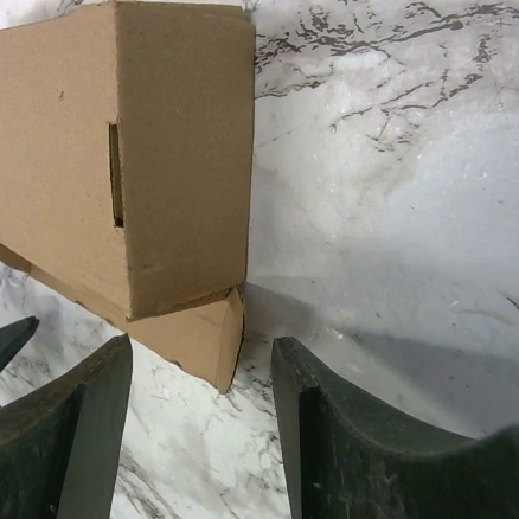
Is the fingertip distance to the box at pixel (x=97, y=123) shorter than 0.1m? -> Yes
